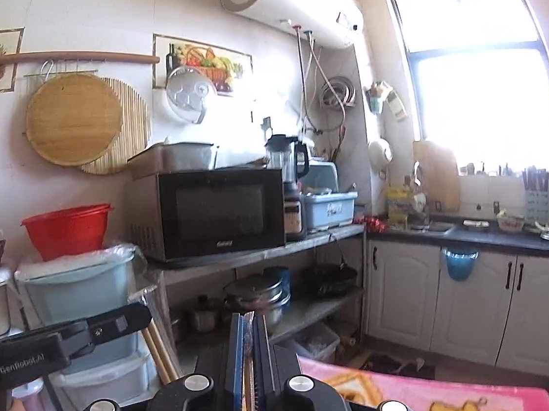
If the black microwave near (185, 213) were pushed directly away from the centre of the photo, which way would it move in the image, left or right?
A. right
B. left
B

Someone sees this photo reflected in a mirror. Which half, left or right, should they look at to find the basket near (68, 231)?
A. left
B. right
B

